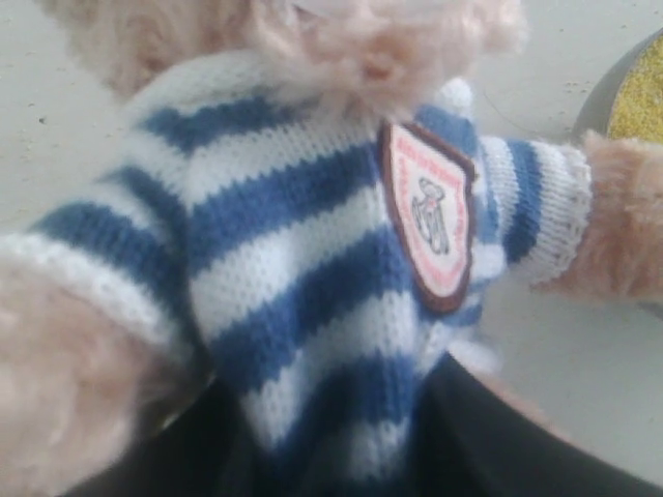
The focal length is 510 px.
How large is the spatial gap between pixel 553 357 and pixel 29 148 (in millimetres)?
295

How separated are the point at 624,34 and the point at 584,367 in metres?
0.192

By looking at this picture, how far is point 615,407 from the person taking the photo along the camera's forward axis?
276mm

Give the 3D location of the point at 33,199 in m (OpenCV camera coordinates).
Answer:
(-0.150, -0.013, 0.262)

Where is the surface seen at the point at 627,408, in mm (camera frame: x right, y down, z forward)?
(160, 98, 277)

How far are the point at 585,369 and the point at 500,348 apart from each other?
0.157 ft

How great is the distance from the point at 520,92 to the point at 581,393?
0.168 meters

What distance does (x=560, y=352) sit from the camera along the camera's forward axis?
275mm

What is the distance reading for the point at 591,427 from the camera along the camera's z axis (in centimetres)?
27.5

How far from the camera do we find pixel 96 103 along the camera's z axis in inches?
10.54

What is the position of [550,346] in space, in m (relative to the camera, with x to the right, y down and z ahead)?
(0.118, 0.065, 0.275)

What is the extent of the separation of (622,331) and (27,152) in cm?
32.7

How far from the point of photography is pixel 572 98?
0.961 feet

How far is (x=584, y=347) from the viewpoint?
276mm

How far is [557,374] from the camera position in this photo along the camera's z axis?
274mm

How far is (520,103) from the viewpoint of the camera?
11.41 inches

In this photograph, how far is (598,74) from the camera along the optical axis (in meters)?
0.295
